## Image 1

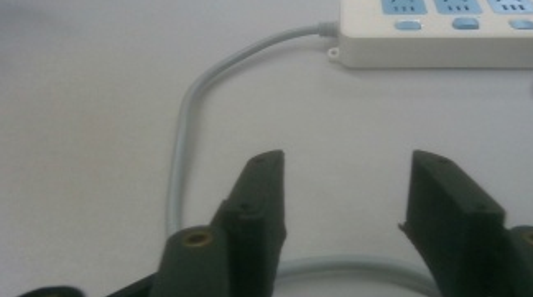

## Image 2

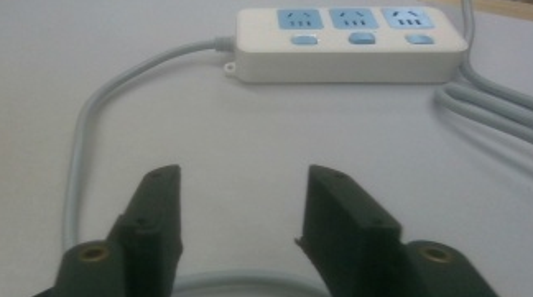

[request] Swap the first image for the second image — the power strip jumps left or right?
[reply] left
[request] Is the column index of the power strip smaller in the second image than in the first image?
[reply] yes
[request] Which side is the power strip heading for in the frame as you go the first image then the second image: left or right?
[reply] left
